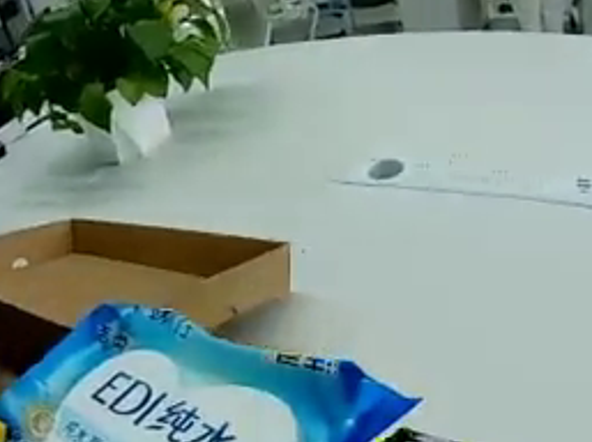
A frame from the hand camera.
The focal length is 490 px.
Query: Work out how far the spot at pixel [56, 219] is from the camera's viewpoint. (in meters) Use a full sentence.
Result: The spot at pixel [56, 219] lies at roughly 0.68 meters from the camera.
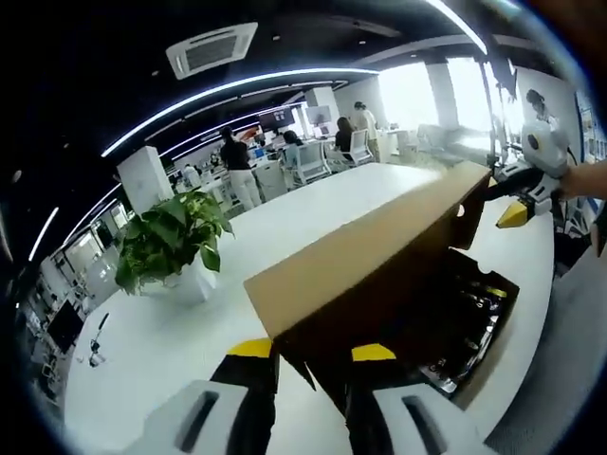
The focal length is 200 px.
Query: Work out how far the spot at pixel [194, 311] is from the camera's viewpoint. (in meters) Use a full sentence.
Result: The spot at pixel [194, 311] lies at roughly 0.46 meters from the camera.
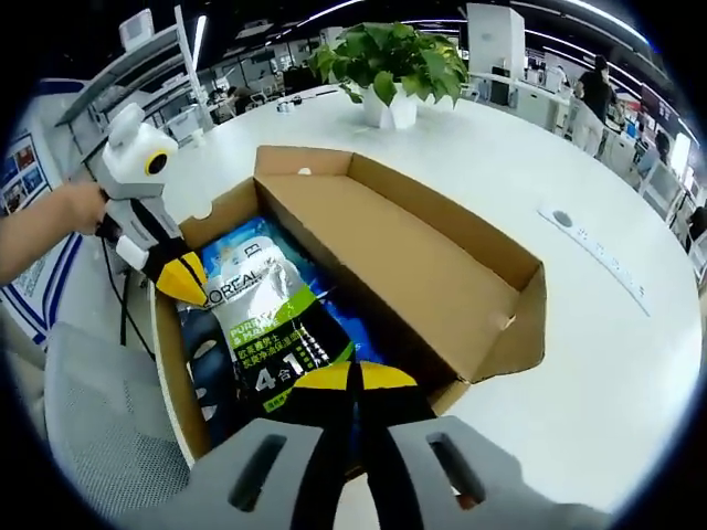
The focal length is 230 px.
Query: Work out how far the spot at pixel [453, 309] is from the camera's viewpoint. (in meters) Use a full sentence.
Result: The spot at pixel [453, 309] lies at roughly 0.14 meters from the camera.
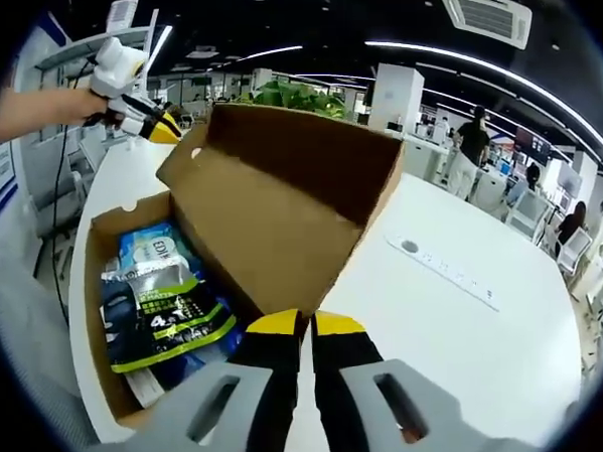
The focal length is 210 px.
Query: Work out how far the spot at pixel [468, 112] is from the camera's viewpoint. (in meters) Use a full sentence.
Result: The spot at pixel [468, 112] lies at roughly 4.05 meters from the camera.
